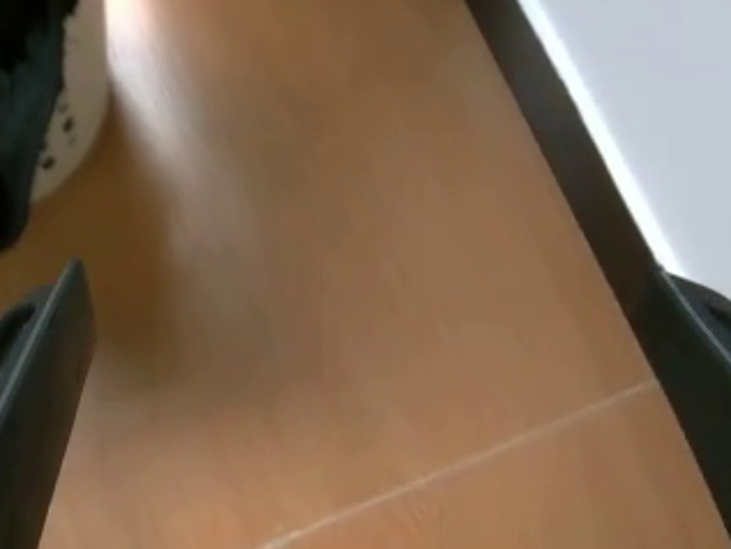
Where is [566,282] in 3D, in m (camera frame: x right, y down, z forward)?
(0.201, 0.010, 0.772)

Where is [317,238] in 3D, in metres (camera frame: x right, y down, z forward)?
(-0.049, -0.034, 0.741)

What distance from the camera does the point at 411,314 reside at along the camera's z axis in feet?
2.40

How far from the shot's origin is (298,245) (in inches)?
28.89

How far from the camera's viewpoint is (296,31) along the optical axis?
809 millimetres

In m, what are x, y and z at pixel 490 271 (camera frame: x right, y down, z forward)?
(0.123, -0.002, 0.761)

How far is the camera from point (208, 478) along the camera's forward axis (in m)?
0.65

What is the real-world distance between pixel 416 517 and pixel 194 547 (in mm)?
202

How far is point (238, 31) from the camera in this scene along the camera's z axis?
2.620 feet

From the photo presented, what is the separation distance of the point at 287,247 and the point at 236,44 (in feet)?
0.76

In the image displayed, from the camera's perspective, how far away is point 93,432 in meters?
0.65

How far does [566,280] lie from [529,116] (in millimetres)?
174

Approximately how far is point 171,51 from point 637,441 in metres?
0.61

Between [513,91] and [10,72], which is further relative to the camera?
[513,91]

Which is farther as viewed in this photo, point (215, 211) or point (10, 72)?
point (215, 211)

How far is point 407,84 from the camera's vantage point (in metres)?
0.81

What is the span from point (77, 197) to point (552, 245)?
478 millimetres

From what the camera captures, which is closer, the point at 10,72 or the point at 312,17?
the point at 10,72

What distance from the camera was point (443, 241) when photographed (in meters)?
0.76

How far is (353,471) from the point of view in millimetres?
676

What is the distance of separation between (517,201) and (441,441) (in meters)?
0.26
